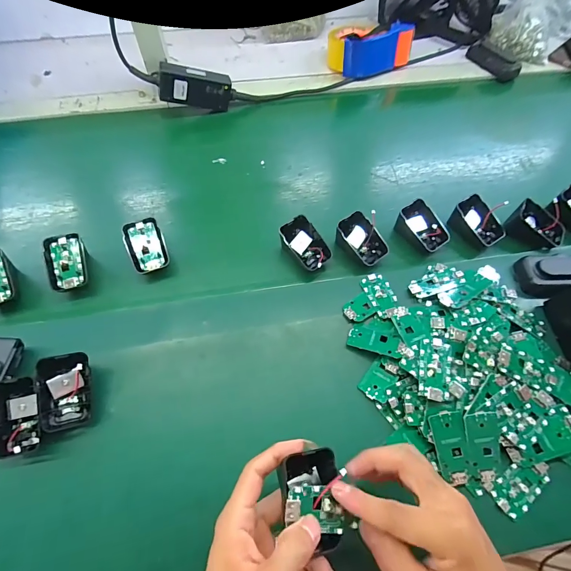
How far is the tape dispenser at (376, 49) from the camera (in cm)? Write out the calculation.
Endpoints: (327, 54), (411, 48)
Real size ≈ 16.3 cm
Size in pixels = √((411 - 327)² + (54 - 48)²) = 84 px
Focal length ≈ 340 px
Depth = focal length · real size / size in pixels = 340 · 16.3 / 84 = 66.0 cm
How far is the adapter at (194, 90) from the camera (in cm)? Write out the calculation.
Endpoints: (158, 80), (231, 96)
Real size ≈ 12.6 cm
Size in pixels = √((231 - 158)² + (96 - 80)²) = 75 px
Depth = focal length · real size / size in pixels = 340 · 12.6 / 75 = 57.1 cm
